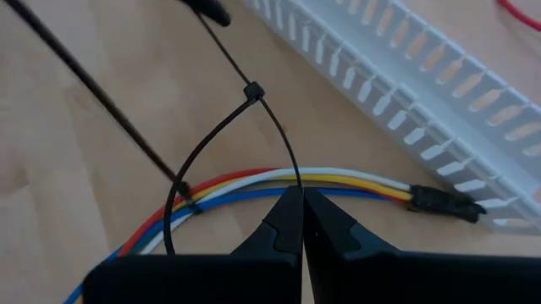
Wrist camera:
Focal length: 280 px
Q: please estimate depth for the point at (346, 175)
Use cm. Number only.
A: 18.6
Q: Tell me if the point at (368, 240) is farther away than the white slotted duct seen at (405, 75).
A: nope
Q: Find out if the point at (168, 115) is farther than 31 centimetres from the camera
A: nope
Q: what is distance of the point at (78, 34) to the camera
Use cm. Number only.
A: 24.5
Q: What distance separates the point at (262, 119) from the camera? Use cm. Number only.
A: 21.2
